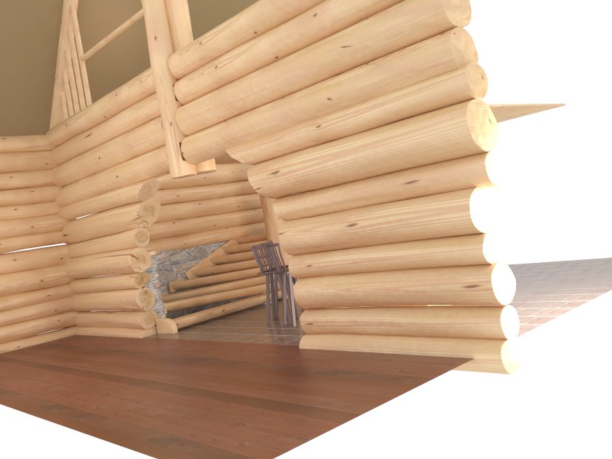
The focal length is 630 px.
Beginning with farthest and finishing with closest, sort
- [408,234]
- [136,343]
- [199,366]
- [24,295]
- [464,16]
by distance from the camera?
1. [24,295]
2. [136,343]
3. [199,366]
4. [408,234]
5. [464,16]

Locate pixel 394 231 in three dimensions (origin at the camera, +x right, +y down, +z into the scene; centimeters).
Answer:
(95, 3, 673)

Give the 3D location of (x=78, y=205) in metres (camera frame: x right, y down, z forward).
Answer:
(-4.66, -0.49, 12.96)

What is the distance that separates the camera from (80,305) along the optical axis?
13.4m

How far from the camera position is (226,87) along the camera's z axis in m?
8.66

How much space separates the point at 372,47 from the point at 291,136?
165cm

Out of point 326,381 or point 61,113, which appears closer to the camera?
point 326,381

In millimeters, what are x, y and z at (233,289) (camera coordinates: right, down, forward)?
(-1515, 1254, 13230)

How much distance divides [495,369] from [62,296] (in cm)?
1041

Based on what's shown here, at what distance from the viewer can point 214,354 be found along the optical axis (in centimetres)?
870

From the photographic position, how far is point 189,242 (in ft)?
44.9

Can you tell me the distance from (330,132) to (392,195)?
1.11 metres

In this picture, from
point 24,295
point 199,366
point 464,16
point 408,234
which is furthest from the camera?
point 24,295

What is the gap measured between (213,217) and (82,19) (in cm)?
492

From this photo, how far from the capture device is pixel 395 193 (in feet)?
22.3

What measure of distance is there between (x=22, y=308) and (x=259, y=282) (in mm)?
4907

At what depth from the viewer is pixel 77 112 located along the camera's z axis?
41.2 ft

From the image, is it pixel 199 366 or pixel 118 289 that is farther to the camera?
pixel 118 289

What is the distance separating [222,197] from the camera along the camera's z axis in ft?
47.4

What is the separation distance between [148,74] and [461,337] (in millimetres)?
6656

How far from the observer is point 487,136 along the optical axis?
238 inches

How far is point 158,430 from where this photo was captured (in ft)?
18.4

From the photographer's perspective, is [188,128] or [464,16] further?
[188,128]
